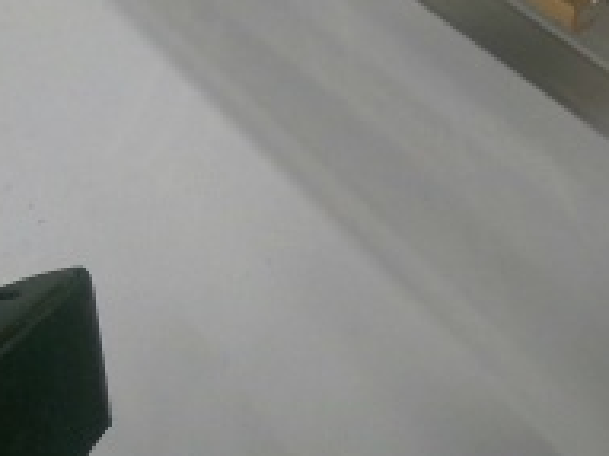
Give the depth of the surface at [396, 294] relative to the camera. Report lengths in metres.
0.137 metres
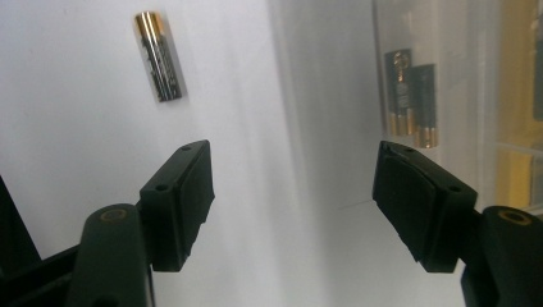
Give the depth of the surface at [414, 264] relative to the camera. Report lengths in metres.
0.230 metres
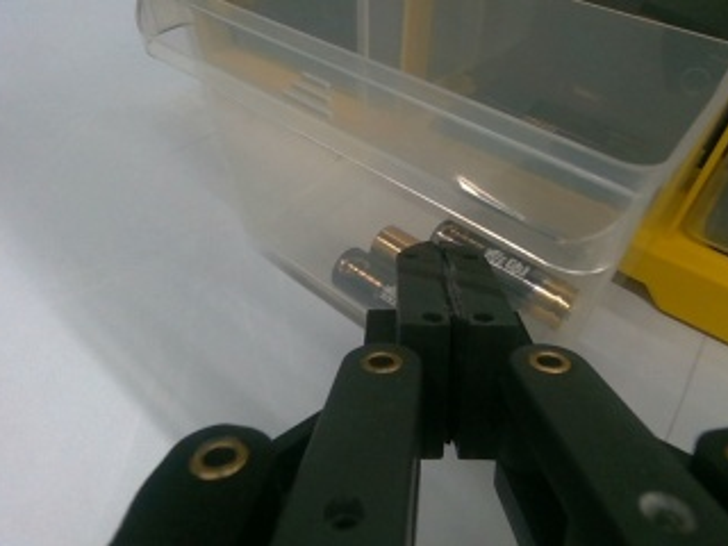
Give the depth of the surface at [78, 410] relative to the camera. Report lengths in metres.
0.153 metres
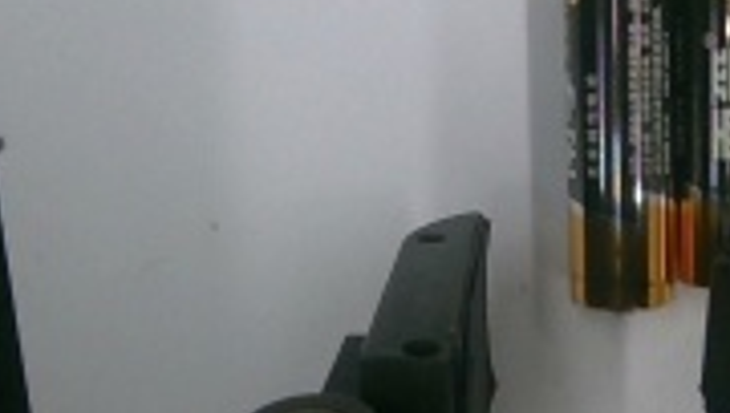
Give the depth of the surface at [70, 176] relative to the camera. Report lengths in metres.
0.130 metres
